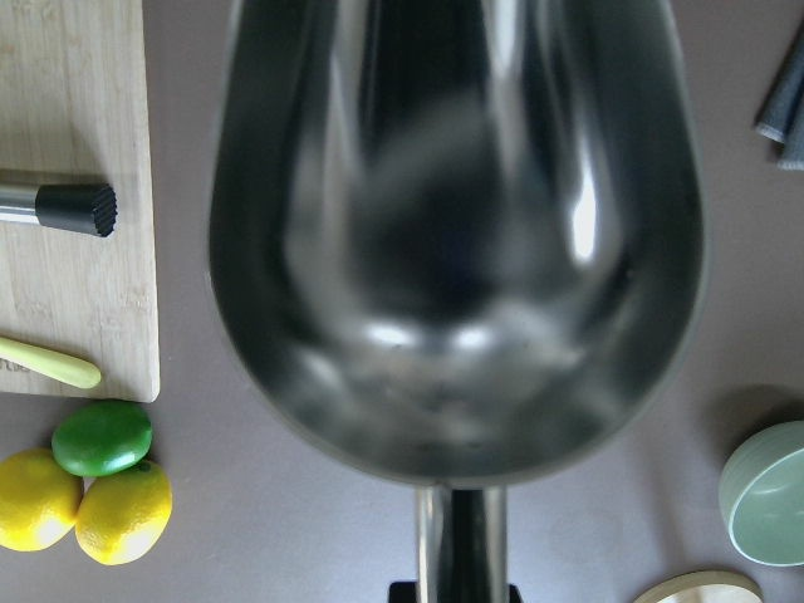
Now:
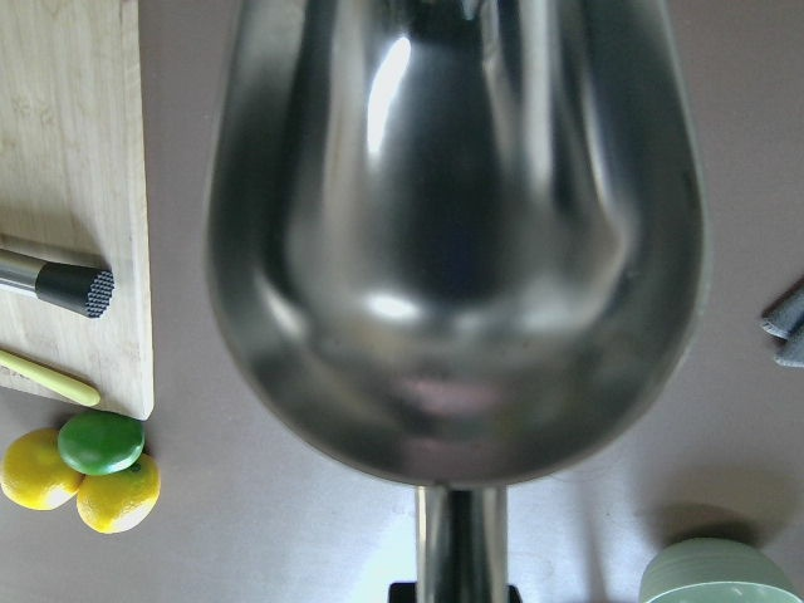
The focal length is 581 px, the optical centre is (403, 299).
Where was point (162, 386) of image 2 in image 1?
[169, 358]
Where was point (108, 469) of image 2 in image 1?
[113, 465]
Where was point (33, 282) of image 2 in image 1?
[32, 204]
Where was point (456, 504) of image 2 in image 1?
on the gripper
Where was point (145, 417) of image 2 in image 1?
[152, 398]
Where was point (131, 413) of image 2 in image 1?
[136, 395]
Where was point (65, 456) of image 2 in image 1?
[62, 458]
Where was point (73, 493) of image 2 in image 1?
[71, 523]
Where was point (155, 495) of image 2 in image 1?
[167, 507]
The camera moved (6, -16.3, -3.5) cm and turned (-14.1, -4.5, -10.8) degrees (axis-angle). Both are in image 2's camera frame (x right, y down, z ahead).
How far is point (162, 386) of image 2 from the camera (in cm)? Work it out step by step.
Same point in image 1: (169, 358)
Lens distortion: small
With the camera's turn undone = (169, 358) rotated by (14.1, 4.5, 10.8) degrees = (224, 175)
Disparity in y = 175 - 386 = -211 px
Pixels from centre = 175 - 299 = -124 px
Depth = (focal length · move down - pixels from centre · move ahead) / disparity = (581 · (-16.3) - (-124) · (-3.5)) / (-211) = (-9470.3 - 434) / (-211) = -9904.3 / (-211) = 46.9 cm
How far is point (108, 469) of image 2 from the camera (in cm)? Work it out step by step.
Same point in image 1: (113, 465)
Lens distortion: small
With the camera's turn undone = (113, 465) rotated by (14.1, 4.5, 10.8) degrees = (164, 266)
Disparity in y = 266 - 469 = -203 px
Pixels from centre = 266 - 299 = -33 px
Depth = (focal length · move down - pixels from centre · move ahead) / disparity = (581 · (-16.3) - (-33) · (-3.5)) / (-203) = (-9470.3 - 115.5) / (-203) = -9585.8 / (-203) = 47.2 cm
